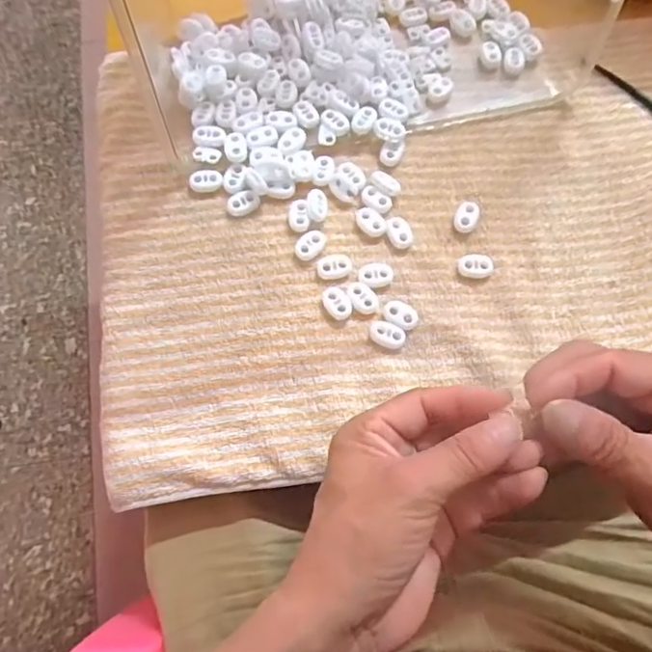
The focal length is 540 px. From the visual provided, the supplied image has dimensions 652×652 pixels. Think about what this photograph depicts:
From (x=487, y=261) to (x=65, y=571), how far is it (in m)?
0.718

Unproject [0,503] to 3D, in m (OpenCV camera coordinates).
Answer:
(-0.464, 0.253, 0.768)

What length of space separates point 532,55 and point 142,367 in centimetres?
35.5

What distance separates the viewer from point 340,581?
221 millimetres

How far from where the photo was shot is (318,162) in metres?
0.371

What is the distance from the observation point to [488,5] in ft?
1.375

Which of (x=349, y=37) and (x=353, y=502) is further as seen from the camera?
(x=349, y=37)

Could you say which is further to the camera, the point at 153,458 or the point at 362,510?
the point at 153,458

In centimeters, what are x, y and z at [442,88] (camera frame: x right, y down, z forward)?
(8.3, -16.9, 38.4)

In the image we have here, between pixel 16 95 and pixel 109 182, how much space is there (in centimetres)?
83.2

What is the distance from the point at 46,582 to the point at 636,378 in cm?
79.3

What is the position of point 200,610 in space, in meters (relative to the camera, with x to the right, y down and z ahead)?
(-0.075, 0.169, 0.321)

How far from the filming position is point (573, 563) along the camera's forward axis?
1.209 feet

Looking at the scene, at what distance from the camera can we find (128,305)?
341mm

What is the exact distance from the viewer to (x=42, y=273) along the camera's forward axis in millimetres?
878

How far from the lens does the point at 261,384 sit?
0.329m

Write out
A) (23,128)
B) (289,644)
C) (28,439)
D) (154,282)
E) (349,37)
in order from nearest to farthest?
1. (289,644)
2. (154,282)
3. (349,37)
4. (28,439)
5. (23,128)

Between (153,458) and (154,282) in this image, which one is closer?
(153,458)

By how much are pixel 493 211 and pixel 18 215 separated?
33.78 inches

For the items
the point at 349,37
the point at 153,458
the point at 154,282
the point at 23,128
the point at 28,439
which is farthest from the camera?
the point at 23,128

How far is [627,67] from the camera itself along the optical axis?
1.338 ft

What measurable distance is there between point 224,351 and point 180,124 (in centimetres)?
16.8

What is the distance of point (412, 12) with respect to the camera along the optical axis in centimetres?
41.2
